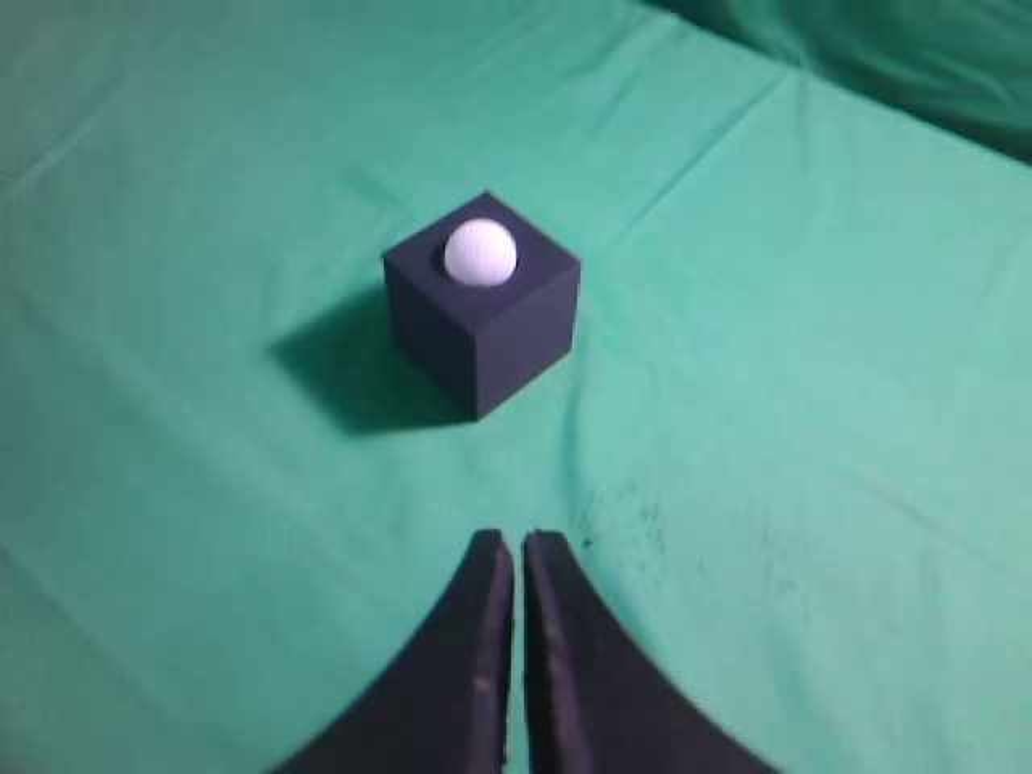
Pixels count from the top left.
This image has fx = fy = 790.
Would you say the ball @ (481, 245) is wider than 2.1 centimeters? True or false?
True.

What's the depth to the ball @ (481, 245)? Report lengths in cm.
The distance between the lens and the ball @ (481, 245) is 43.6 centimeters.

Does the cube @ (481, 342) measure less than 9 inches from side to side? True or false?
True.

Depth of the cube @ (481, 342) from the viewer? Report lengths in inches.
From the viewpoint of this photo, the cube @ (481, 342) is 16.7 inches away.

